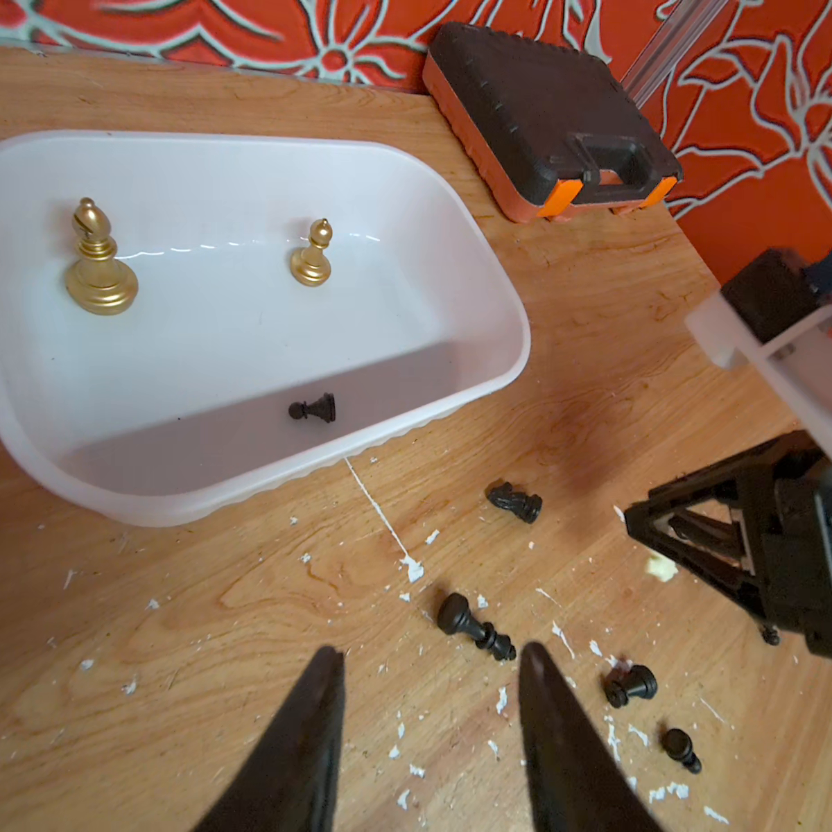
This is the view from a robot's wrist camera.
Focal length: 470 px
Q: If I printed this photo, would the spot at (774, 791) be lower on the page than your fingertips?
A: yes
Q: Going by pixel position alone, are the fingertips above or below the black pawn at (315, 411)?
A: below
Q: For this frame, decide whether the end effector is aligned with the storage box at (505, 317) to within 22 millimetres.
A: no
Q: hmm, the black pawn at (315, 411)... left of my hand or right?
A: left
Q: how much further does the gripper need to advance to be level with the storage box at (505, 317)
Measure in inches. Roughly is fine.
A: 8 inches
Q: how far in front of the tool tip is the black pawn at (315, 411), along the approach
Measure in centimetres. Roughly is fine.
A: 16 centimetres
